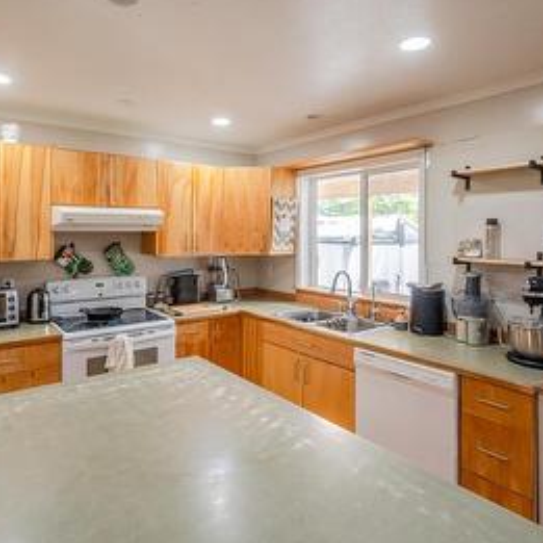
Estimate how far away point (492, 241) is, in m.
2.438
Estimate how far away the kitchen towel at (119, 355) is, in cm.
260.9
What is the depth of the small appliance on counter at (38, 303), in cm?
295.5
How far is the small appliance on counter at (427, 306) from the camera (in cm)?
261.1
